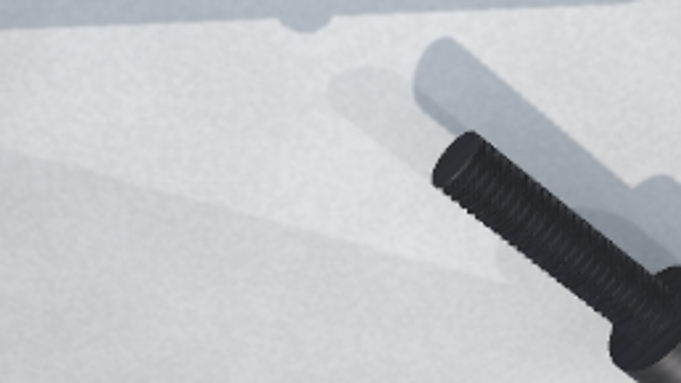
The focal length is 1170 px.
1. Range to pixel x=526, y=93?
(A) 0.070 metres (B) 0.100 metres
B
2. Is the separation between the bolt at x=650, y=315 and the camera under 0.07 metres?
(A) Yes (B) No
B
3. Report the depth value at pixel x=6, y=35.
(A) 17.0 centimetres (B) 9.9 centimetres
B
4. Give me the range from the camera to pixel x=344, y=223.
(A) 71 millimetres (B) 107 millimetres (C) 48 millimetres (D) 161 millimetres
B
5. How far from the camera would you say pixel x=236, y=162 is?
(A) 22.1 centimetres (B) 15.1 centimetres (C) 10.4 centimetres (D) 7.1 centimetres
C
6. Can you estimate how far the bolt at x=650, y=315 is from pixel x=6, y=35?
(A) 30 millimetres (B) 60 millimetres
B
